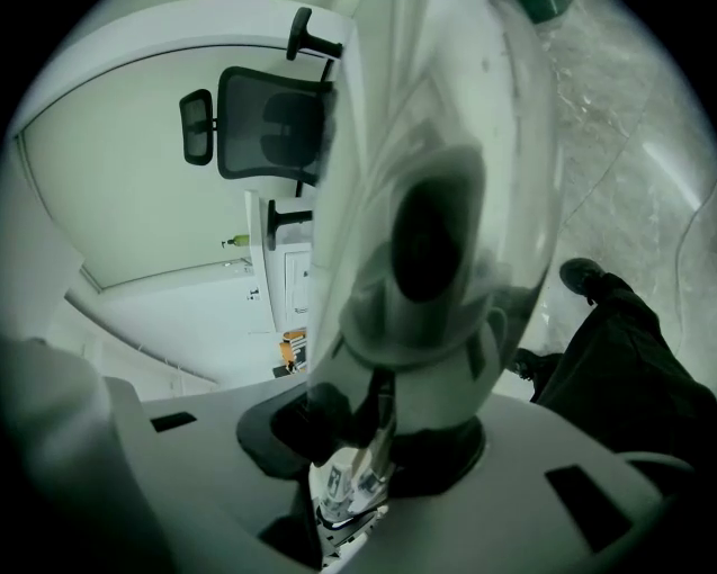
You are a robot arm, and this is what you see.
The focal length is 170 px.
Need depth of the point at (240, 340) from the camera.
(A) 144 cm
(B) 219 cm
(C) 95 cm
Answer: (B)
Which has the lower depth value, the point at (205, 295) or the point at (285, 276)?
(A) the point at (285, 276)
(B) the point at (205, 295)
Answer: (A)
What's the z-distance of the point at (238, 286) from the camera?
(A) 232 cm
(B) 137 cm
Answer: (B)
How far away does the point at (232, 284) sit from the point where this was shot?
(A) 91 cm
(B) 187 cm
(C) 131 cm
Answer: (C)
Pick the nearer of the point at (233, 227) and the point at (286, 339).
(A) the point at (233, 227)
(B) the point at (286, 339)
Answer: (A)
